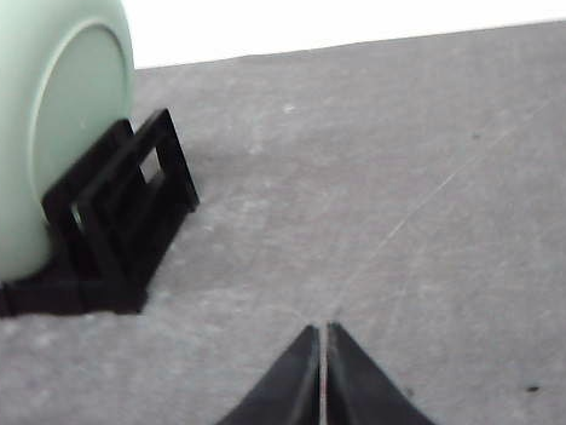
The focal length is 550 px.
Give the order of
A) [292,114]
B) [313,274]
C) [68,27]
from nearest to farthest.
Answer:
[68,27] → [313,274] → [292,114]

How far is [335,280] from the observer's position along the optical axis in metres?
0.319

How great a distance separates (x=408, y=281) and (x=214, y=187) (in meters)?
0.196

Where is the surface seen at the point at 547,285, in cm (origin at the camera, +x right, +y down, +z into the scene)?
(14.0, 3.9, 28.2)

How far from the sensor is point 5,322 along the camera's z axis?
348mm

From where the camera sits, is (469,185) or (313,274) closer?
(313,274)

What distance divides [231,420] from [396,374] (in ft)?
0.613

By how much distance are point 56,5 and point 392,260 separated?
0.739 feet

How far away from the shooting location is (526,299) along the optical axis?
276mm

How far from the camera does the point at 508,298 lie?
0.279 metres

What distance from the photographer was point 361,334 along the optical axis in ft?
0.916

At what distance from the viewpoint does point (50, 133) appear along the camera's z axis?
29.4 cm

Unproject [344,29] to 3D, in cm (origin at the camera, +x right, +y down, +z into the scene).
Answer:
(7.7, -23.0, 68.5)

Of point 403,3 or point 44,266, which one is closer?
point 44,266

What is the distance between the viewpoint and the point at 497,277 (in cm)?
29.4

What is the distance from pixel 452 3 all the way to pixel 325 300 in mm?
489

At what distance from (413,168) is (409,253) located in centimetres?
10.3

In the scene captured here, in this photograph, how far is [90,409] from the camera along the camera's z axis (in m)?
0.276

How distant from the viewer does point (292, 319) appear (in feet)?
0.982

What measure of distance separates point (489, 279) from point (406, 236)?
6.2 cm

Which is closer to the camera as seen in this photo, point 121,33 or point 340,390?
point 340,390

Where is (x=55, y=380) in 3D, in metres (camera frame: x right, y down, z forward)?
(-0.119, 0.088, 0.298)

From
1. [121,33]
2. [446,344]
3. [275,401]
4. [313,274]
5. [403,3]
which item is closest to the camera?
[275,401]
